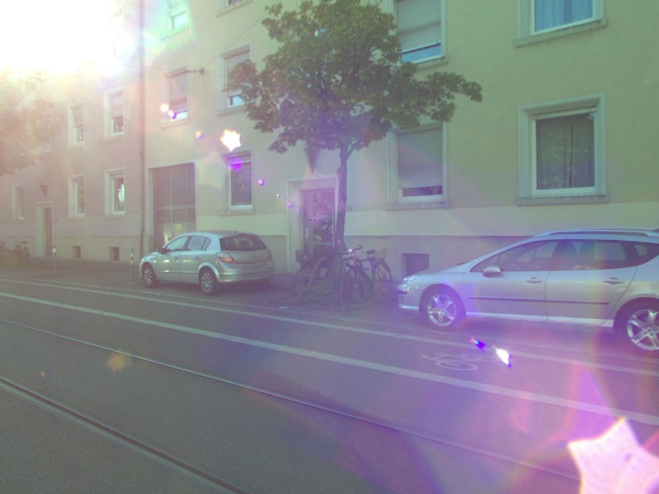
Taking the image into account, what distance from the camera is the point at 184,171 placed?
771 inches

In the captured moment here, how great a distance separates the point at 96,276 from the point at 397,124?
13064 millimetres

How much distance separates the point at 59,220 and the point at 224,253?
16750 mm

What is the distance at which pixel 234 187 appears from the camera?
17.9 metres

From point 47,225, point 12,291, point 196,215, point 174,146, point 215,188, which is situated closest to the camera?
point 12,291

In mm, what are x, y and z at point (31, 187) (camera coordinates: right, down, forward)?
(-15068, -2936, 27842)

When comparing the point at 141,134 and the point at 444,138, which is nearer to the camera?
the point at 444,138

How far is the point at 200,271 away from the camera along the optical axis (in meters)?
12.9

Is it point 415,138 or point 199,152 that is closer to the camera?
point 415,138

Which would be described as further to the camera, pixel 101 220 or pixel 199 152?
pixel 101 220

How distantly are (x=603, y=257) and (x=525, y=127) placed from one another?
16.8 feet

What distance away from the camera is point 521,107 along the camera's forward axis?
11.4 m

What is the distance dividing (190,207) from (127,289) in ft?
16.5

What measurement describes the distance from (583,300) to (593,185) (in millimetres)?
4798

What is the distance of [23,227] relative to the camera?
93.4ft

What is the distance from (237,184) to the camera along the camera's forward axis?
17.7m

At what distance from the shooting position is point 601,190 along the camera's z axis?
1053cm

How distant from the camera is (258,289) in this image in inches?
536

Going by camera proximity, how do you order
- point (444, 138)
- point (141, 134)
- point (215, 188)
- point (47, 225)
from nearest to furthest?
1. point (444, 138)
2. point (215, 188)
3. point (141, 134)
4. point (47, 225)

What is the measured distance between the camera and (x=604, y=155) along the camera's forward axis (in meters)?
10.4

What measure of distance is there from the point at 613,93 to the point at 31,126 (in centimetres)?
2367

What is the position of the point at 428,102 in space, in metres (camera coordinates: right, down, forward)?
(1.81, -2.57, 10.21)

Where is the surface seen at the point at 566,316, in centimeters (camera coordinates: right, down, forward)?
(303, 86, 728)
